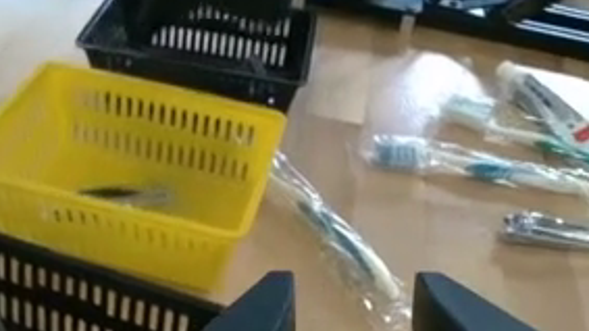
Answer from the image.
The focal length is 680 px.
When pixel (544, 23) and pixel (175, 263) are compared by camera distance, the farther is pixel (544, 23).
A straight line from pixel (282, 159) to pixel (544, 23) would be 14.0 inches long.
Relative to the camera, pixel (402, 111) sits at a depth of 21.1 inches.
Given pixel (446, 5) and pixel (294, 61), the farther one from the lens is pixel (446, 5).
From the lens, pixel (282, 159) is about 18.1 inches away.
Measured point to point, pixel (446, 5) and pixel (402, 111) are 6.9 inches apart.
